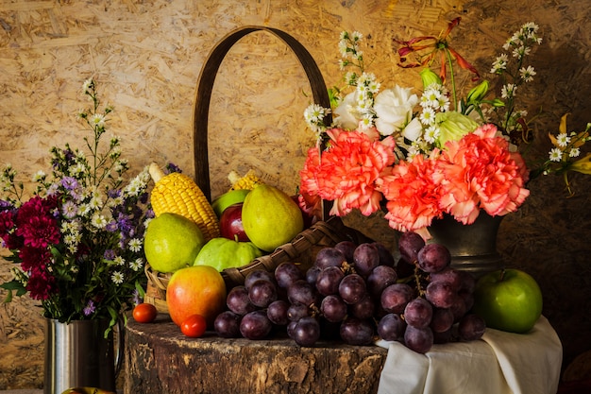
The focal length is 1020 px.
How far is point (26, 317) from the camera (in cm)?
147.9
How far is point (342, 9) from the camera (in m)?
1.460
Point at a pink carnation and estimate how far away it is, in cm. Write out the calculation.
Pixel: (481, 176)
Edges: (442, 194), (521, 158)
Apparent size = √((521 − 442)² + (194 − 158)²) = 87 px
Real size ≈ 9.1 cm
Distance = focal length × real size ÷ apparent size = 1020 × 9.1 ÷ 87 = 106.7 cm
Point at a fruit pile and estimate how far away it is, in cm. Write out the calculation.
Pixel: (358, 299)
Edges: (227, 304), (473, 291)
Apparent size = √((473 − 227)² + (304 − 291)²) = 246 px
Real size ≈ 24.9 cm
Distance = focal length × real size ÷ apparent size = 1020 × 24.9 ÷ 246 = 103.2 cm
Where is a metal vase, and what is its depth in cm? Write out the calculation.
Pixel: (470, 243)
Edges: (432, 222), (503, 262)
Apparent size = √((503 − 432)² + (262 − 222)²) = 81 px
Real size ≈ 9.1 cm
Distance = focal length × real size ÷ apparent size = 1020 × 9.1 ÷ 81 = 114.6 cm
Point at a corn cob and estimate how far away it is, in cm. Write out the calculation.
Pixel: (182, 200)
Edges: (149, 172), (219, 231)
Apparent size = √((219 − 149)² + (231 − 172)²) = 92 px
Real size ≈ 11.2 cm
Distance = focal length × real size ÷ apparent size = 1020 × 11.2 ÷ 92 = 124.2 cm
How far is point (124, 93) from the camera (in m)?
1.474
